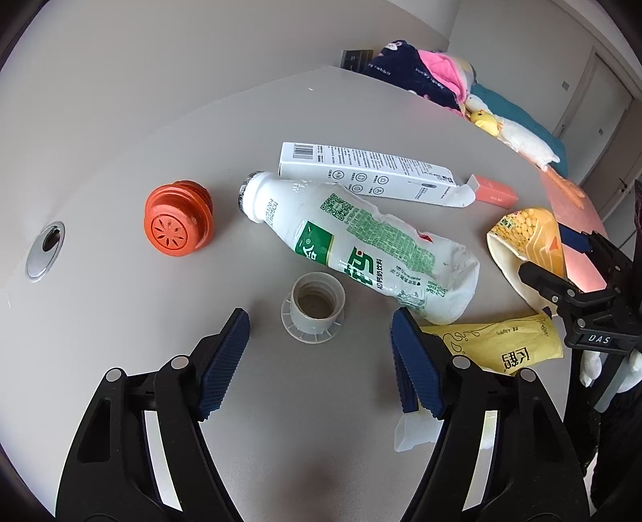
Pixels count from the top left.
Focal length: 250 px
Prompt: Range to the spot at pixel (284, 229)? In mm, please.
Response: Approximately 120 mm.

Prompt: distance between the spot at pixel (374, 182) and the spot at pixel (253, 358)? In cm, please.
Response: Approximately 14.3 cm.

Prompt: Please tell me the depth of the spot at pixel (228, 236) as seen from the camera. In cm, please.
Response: Approximately 15.0 cm.

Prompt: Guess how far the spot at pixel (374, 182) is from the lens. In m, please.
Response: Approximately 0.177 m.

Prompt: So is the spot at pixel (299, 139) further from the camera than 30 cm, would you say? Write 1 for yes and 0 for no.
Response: 0

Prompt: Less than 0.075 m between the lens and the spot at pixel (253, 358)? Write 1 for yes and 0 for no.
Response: 0

